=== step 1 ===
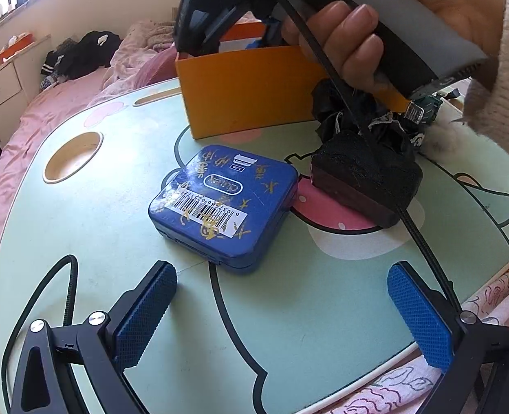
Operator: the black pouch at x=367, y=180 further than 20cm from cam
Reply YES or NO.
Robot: NO
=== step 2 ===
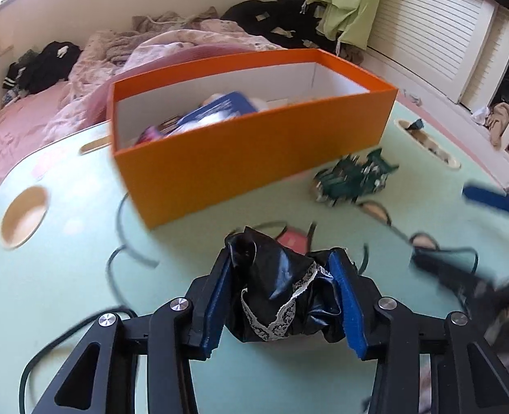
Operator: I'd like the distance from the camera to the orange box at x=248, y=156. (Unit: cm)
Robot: The estimated depth of the orange box at x=248, y=156 from the camera is 17.0cm.
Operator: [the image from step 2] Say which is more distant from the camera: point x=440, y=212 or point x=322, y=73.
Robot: Of point x=440, y=212 and point x=322, y=73, the one with the larger depth is point x=322, y=73.
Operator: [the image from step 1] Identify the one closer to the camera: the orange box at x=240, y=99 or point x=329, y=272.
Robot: Weighing the orange box at x=240, y=99 against point x=329, y=272 for camera distance, the nearer is point x=329, y=272.
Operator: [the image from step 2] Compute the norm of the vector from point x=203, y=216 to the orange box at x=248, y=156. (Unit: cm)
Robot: Going straight from point x=203, y=216 to the orange box at x=248, y=156 covers 5.4cm.
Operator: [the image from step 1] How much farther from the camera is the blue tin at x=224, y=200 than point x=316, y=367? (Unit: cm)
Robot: Subtracting the depth of point x=316, y=367 from that of the blue tin at x=224, y=200 gives 4.0cm.
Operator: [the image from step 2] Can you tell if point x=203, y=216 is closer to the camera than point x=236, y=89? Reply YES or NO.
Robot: YES
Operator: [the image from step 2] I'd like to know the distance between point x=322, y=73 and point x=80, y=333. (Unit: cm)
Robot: Going straight from point x=322, y=73 to point x=80, y=333 covers 34.5cm.
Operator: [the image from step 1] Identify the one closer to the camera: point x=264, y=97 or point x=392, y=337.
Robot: Measured from the camera, the closer of point x=264, y=97 and point x=392, y=337 is point x=392, y=337.
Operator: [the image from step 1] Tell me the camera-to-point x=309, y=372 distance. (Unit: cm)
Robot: Along the camera's viewing axis, point x=309, y=372 is 9.2cm out.
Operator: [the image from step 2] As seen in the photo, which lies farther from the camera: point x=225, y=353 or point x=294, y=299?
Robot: Comparing point x=294, y=299 and point x=225, y=353, the more distant object is point x=225, y=353.
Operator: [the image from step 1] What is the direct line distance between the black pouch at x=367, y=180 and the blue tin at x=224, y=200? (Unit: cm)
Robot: Straight-line distance, the black pouch at x=367, y=180 to the blue tin at x=224, y=200: 8.1cm.
